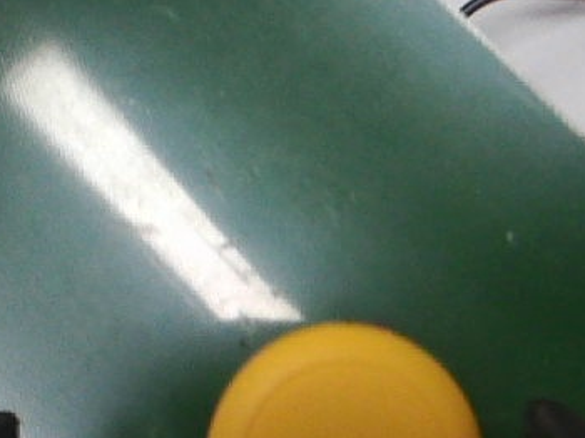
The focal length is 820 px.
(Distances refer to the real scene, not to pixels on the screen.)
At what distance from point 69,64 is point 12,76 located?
0.014 metres

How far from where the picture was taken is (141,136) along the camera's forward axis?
19.1cm

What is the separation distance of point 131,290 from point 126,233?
0.52 inches

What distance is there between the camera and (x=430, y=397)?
12.0 centimetres

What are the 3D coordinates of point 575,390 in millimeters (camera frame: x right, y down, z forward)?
(62, 37, 181)

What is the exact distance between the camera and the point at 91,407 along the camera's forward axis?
18.1cm

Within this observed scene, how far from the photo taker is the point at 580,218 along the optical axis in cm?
18.7

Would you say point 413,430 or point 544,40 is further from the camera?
point 544,40

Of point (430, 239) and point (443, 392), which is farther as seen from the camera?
point (430, 239)

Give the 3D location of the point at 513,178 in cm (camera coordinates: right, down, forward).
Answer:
(5.0, -0.9, 18.9)

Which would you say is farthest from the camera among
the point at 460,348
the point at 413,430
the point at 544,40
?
the point at 544,40

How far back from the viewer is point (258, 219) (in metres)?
0.188

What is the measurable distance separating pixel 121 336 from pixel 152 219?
0.090 ft

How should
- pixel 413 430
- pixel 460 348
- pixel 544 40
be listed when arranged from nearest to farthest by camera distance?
pixel 413 430 < pixel 460 348 < pixel 544 40

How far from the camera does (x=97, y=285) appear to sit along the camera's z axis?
18.6 centimetres

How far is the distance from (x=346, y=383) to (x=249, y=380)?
0.015 m

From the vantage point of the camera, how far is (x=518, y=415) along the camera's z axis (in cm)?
18.0

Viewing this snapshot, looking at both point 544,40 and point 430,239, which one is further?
point 544,40

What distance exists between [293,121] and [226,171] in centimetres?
1.9

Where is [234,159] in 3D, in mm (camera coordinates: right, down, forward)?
(-13, -14, 191)

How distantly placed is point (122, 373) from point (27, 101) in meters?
0.067

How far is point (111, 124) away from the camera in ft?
0.629

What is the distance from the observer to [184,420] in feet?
0.593
